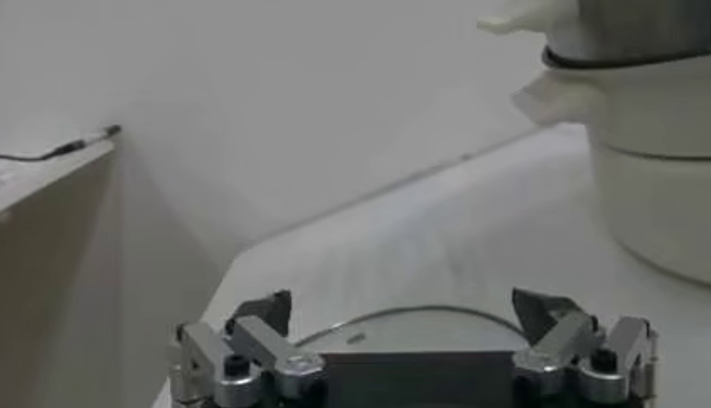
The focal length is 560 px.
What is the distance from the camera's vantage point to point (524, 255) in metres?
0.453

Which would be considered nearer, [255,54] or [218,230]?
[255,54]

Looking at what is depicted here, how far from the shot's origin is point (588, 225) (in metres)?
0.450

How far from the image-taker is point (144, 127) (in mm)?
737

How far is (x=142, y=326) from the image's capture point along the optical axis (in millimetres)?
855

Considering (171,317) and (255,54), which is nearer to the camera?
(255,54)

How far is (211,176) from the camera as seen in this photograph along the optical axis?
0.757 metres

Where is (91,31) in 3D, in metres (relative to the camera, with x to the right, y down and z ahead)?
(-0.333, -0.218, 0.694)

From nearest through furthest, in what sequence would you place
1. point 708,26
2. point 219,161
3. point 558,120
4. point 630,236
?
point 708,26 → point 558,120 → point 630,236 → point 219,161

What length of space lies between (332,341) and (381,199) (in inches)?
11.39

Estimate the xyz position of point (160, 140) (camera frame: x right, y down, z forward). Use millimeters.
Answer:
(-259, -85, 743)

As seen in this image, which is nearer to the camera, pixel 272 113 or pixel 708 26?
pixel 708 26

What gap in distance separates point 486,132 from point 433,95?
8.4cm

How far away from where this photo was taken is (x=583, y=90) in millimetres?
308

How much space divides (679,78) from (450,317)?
9.08 inches

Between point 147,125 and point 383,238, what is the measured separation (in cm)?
36.2

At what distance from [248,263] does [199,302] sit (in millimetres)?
179

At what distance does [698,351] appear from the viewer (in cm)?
28.9

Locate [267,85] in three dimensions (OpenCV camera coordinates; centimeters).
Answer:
(-11.3, -15.2, 70.5)

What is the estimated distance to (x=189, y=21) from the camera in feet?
2.235

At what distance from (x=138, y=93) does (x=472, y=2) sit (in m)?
0.440

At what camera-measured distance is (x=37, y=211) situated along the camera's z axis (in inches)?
31.18

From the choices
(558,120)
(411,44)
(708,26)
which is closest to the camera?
(708,26)
